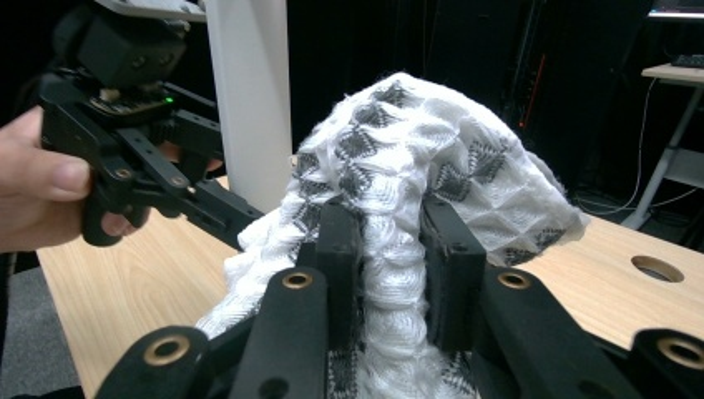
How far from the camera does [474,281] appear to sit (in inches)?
2.96

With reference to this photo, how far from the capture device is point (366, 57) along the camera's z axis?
1.71 m

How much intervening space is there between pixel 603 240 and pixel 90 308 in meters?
0.59

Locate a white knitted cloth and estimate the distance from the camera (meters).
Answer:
(430,150), 0.094 meters

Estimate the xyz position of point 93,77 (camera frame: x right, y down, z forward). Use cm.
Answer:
(-13.0, -6.2, 18.1)

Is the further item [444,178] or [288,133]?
[288,133]

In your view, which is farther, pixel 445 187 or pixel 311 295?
pixel 445 187

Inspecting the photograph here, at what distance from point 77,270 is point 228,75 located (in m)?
0.34

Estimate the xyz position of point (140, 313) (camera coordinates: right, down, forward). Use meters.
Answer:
(-0.192, 0.104, 0.326)

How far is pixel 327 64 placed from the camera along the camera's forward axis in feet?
5.07

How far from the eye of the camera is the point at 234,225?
0.17 metres

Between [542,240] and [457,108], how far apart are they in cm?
4.8

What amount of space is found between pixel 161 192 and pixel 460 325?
146 mm

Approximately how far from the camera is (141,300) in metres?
0.34

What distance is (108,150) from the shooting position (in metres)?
0.16

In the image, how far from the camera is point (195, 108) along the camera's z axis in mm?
225

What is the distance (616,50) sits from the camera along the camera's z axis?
1.51m

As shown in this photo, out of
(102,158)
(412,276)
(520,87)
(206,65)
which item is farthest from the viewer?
(520,87)
